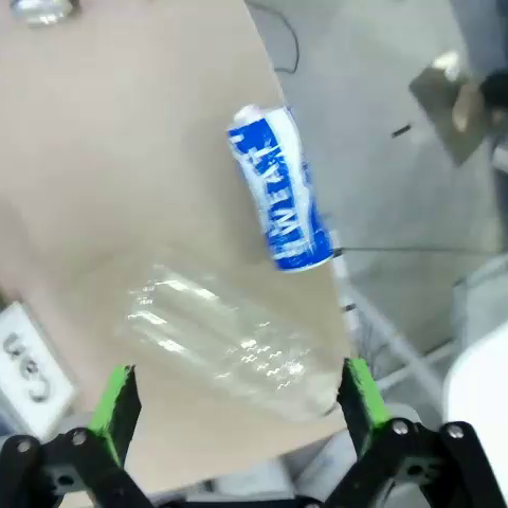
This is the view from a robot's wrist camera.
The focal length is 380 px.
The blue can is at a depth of 26.4 cm.
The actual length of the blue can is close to 13.0 cm.
